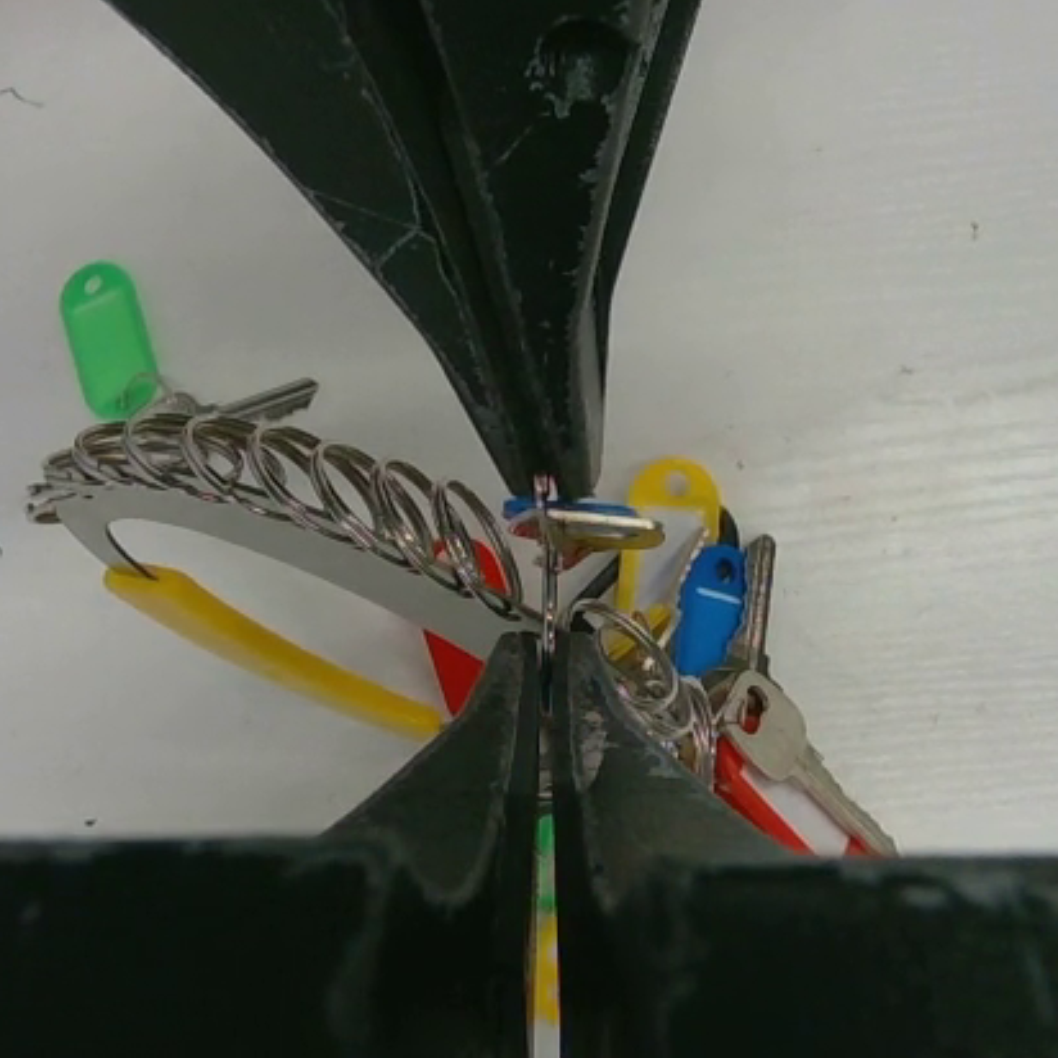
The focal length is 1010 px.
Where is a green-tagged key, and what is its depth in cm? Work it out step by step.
Position in the image: (104, 322)
Opposite edges: (70, 351), (147, 329)
Size in pixels = √((147 − 70)² + (351 − 329)²) = 80 px
Physical size ≈ 2.3 cm
Depth = focal length × physical size ÷ size in pixels = 1010 × 2.3 ÷ 80 = 29.0 cm
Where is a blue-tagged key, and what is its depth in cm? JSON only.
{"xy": [715, 584], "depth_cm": 21.6}
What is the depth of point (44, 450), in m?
0.27
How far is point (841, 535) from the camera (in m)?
0.23
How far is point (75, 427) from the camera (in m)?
0.27
